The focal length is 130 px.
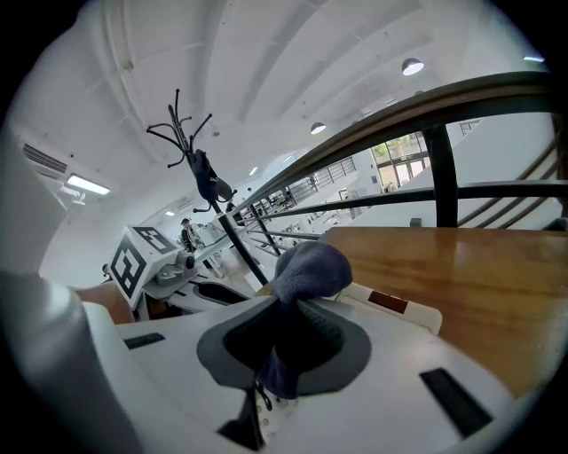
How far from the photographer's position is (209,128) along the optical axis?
10.834ft

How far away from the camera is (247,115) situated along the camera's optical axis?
3.641m

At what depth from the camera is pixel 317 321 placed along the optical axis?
73mm

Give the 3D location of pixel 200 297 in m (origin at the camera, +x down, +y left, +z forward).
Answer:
(0.079, 0.100, 0.133)

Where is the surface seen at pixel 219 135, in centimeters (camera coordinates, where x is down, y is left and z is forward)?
(-321.1, 219.8, 367.9)

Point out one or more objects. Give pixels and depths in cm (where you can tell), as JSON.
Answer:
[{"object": "blue cloth", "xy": [311, 264], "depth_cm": 10.6}, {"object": "pale telephone", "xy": [400, 305]}, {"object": "wooden table", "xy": [498, 266]}]

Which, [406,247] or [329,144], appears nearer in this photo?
[406,247]

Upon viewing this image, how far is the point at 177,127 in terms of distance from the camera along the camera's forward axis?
1.893 ft

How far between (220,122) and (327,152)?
4934 millimetres

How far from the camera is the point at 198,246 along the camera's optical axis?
81.38 inches

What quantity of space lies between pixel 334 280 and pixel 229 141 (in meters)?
5.475

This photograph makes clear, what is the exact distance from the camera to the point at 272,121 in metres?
4.281

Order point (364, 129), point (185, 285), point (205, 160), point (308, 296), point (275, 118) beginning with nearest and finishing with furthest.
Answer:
1. point (308, 296)
2. point (185, 285)
3. point (364, 129)
4. point (205, 160)
5. point (275, 118)

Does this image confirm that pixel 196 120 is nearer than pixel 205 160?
No

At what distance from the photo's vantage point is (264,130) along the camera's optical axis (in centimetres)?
441.5

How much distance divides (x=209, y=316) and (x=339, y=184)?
762.4 cm

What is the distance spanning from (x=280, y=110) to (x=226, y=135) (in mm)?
2202

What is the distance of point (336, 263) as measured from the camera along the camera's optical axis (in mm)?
106
